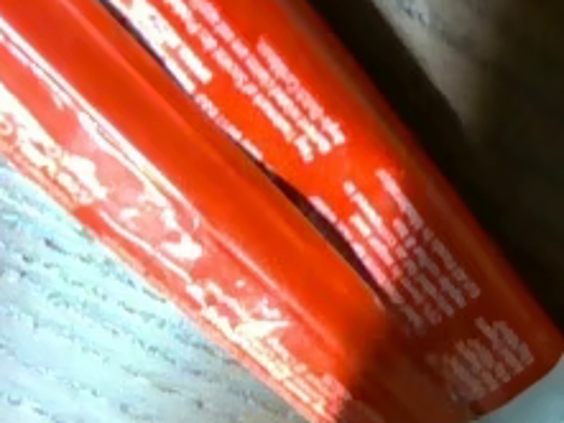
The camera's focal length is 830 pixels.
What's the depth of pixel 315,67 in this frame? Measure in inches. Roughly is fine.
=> 3 in
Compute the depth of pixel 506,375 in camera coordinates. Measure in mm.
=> 85 mm
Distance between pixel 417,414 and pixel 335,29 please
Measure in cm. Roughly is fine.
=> 4 cm
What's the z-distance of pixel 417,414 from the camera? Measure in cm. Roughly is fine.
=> 9 cm
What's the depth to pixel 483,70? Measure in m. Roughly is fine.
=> 0.07 m
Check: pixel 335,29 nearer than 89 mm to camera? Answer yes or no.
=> yes
